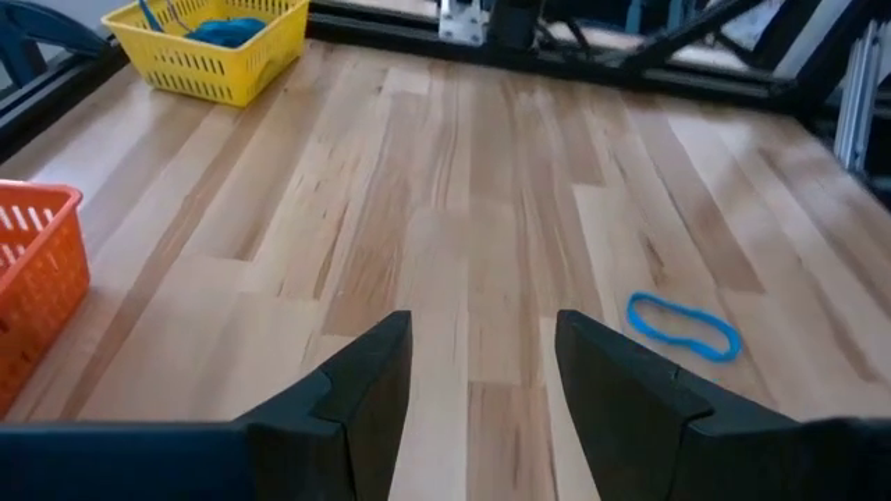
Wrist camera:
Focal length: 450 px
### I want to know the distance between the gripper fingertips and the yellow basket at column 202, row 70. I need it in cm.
36.5 cm.

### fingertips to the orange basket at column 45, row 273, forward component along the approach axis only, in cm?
9.1 cm.

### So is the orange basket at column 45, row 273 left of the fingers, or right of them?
Left.

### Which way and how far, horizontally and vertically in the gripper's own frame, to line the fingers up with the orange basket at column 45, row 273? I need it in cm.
Left: 19.5 cm / down: 2.2 cm.

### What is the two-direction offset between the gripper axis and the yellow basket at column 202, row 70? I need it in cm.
Left: 20.9 cm / up: 7.2 cm.

